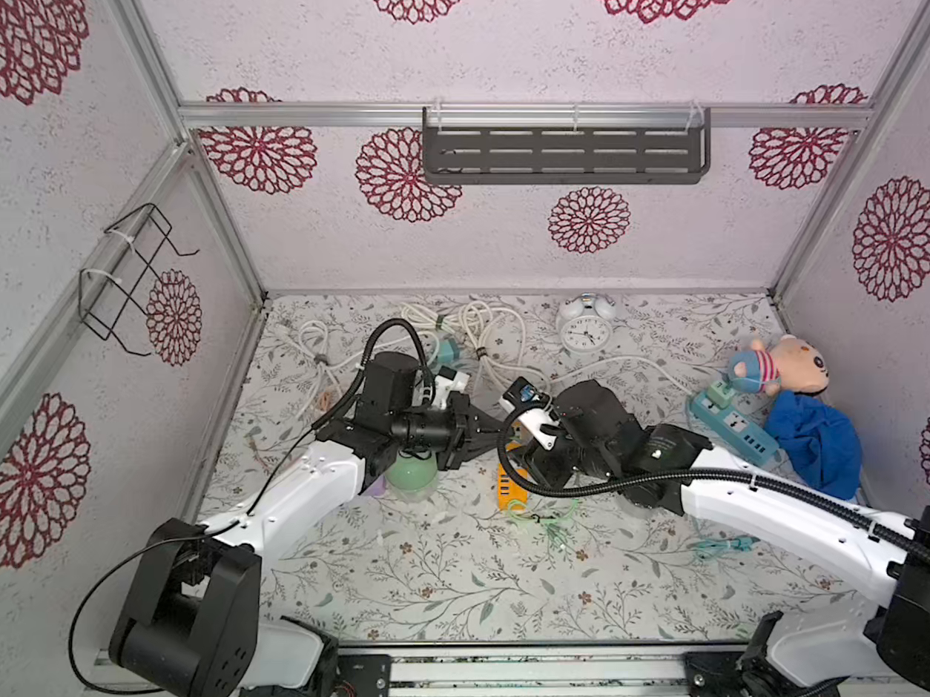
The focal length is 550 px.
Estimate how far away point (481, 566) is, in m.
0.862
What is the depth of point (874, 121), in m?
0.943
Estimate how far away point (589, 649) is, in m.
0.795
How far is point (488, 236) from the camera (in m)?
1.175
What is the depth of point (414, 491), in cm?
89.7
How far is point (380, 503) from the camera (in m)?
0.928
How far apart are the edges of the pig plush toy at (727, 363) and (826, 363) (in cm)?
17.5
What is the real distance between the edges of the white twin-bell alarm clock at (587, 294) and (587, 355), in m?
0.130
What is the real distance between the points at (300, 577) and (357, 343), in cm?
47.4
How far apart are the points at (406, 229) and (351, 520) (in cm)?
58.5
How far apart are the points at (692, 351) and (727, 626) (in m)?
0.521
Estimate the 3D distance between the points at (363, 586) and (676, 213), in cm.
91.0
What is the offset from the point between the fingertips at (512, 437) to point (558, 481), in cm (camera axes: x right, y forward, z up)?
5.6, -7.5, -4.5
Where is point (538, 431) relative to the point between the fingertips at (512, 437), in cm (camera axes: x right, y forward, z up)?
2.9, -10.1, 2.4
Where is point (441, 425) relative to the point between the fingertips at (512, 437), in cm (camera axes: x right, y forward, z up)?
-9.5, -5.7, 2.4
